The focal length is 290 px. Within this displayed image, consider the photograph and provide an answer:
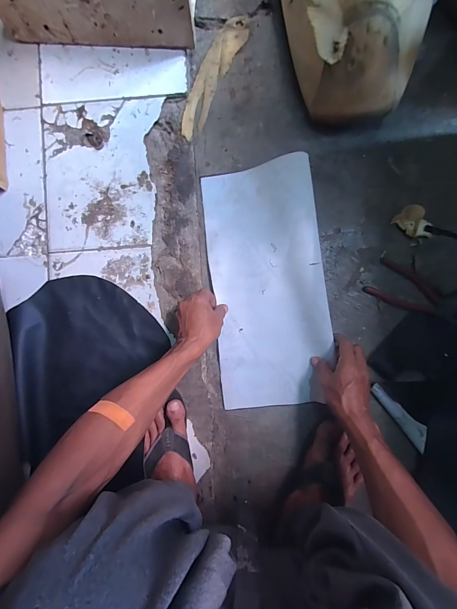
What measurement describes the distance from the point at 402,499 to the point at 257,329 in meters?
0.321

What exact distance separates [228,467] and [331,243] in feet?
1.559

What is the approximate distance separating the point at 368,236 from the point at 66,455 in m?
0.583

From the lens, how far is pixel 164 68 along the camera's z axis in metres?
0.578

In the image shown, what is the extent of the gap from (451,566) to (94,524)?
360 mm

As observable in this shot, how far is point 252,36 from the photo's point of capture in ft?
1.871

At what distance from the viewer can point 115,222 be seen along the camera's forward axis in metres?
0.572

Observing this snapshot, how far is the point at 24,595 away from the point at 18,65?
824 millimetres

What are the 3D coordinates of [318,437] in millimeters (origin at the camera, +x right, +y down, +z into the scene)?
(163, 240, 529)

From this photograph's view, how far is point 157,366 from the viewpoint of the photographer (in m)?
0.407

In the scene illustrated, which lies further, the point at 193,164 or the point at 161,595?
the point at 193,164

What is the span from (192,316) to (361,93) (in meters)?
0.479

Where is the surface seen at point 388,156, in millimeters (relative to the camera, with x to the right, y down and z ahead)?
(307, -285, 562)

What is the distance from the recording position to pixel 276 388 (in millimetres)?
556

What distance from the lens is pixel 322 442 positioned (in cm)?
52.4

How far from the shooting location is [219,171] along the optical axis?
58.2 cm

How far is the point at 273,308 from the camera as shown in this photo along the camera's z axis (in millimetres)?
560

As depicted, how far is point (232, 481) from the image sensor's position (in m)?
0.562

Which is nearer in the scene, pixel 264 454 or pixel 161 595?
pixel 161 595

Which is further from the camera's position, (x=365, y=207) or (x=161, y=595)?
(x=365, y=207)

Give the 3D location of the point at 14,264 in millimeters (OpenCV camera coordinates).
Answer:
(-422, -80, 577)
